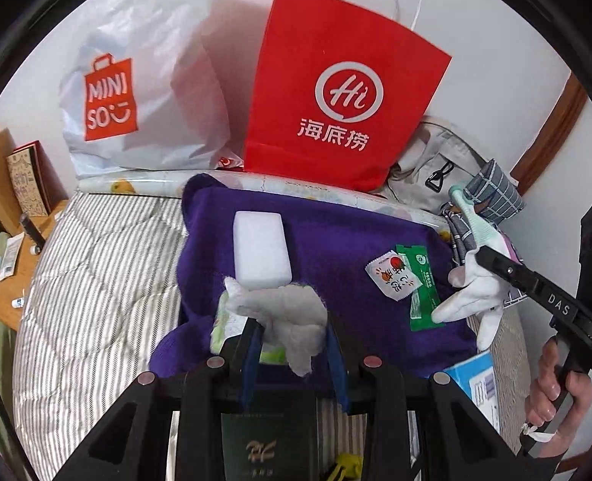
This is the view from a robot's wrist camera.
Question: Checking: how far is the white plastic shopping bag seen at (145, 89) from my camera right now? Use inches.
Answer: about 6.3 inches

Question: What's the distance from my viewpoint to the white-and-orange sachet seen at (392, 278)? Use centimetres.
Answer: about 26.5 centimetres

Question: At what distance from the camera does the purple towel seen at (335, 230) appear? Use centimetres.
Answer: about 29.2 centimetres

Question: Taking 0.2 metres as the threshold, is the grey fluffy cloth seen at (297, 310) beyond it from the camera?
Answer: no

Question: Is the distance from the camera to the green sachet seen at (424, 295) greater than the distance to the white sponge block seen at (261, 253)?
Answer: yes

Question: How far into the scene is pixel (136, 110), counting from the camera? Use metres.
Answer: about 0.175 metres

